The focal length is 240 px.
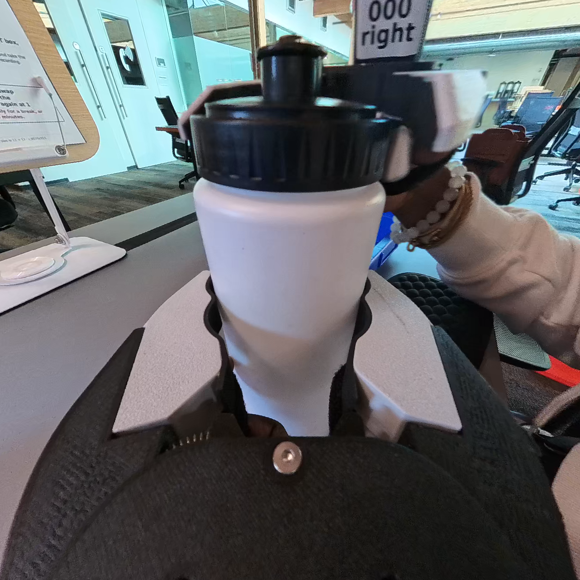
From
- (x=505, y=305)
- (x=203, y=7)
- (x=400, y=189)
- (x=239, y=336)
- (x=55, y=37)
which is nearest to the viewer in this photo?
(x=239, y=336)

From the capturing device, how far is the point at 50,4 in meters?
2.999

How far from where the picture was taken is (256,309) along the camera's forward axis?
8.8 centimetres

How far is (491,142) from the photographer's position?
1591 millimetres

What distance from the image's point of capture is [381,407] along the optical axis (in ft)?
0.212

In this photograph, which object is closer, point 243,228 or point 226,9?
point 243,228

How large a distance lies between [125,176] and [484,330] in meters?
5.036

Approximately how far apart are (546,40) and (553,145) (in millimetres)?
2727

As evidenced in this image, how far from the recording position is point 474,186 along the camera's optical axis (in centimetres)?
18.4

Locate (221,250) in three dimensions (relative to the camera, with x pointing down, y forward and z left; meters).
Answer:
(-0.013, 0.079, 0.022)

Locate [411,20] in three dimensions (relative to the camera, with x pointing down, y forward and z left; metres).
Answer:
(-0.160, 0.144, -0.072)

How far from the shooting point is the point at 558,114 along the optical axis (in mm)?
1319

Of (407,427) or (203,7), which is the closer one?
(407,427)

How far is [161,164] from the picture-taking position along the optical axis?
4.734 m

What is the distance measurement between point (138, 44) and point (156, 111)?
87.7 cm

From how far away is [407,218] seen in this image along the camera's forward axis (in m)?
0.202

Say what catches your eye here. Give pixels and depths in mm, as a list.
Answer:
- grey table (62, 329): 284 mm
- sign stand (47, 94): 334 mm
- white bottle (288, 266): 75 mm

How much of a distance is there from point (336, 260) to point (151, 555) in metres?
0.074
